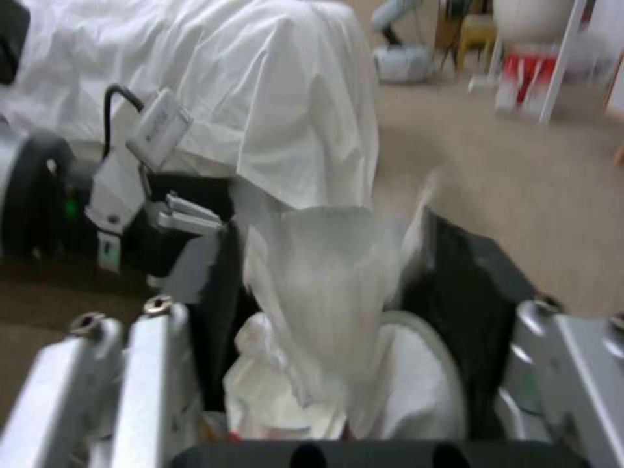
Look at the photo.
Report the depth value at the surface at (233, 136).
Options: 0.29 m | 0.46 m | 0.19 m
0.46 m
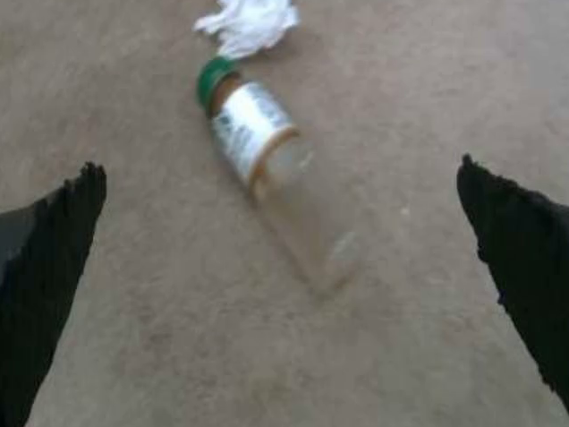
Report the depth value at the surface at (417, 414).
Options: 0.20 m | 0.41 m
0.41 m
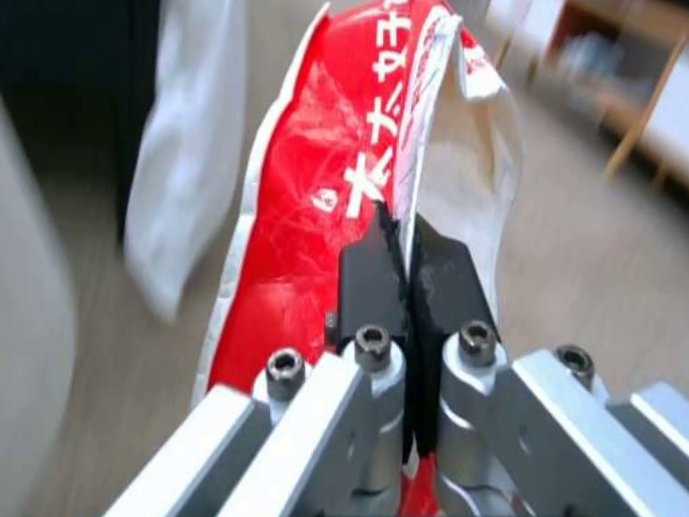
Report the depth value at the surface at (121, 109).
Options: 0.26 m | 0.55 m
0.55 m
